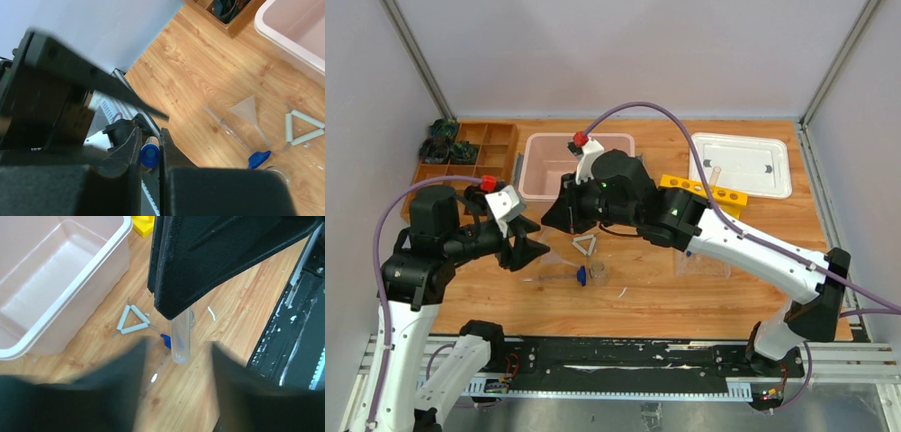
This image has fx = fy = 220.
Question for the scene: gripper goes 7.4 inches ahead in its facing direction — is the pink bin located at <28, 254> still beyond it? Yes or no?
Yes.
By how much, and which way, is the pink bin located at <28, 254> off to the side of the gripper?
12.4 inches left.
